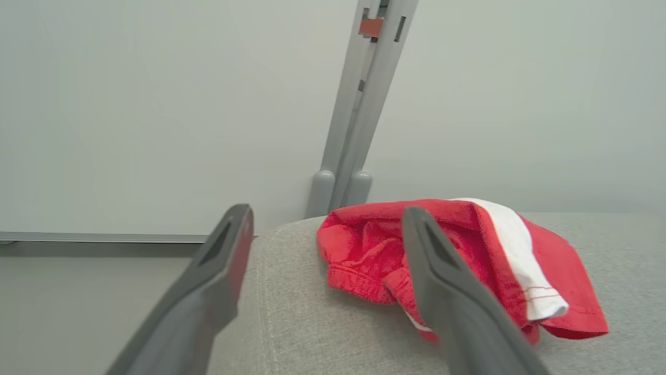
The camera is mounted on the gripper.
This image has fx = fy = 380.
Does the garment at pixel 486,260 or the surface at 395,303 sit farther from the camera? the surface at 395,303
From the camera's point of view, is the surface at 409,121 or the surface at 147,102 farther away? the surface at 409,121
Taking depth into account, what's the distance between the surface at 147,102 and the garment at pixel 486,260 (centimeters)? about 48.8 centimetres
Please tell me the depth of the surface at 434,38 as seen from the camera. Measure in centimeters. about 56.8 centimetres
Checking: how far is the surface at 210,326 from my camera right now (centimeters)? about 8.0 centimetres
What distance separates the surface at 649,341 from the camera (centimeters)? about 30.8 centimetres
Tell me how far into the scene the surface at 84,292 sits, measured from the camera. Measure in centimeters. about 62.1 centimetres
